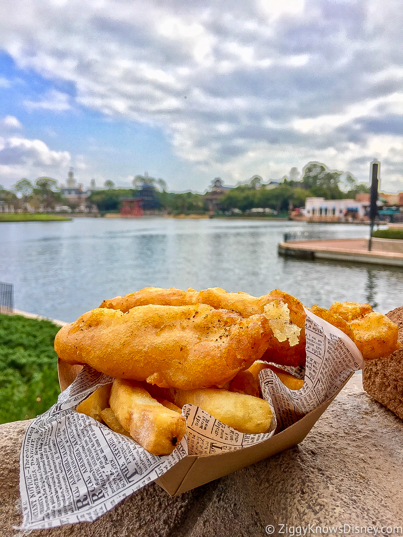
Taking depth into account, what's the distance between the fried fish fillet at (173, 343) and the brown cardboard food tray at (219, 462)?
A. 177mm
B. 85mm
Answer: B
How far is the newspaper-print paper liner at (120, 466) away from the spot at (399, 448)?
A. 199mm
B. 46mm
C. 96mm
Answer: A
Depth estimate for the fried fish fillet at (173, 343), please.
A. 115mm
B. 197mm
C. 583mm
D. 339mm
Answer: D
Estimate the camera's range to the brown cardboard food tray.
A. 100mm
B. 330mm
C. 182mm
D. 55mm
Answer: B
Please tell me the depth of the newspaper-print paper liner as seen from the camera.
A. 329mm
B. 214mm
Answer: A
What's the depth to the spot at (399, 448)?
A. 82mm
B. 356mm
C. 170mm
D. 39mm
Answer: B
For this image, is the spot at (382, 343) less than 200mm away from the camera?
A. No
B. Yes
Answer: A
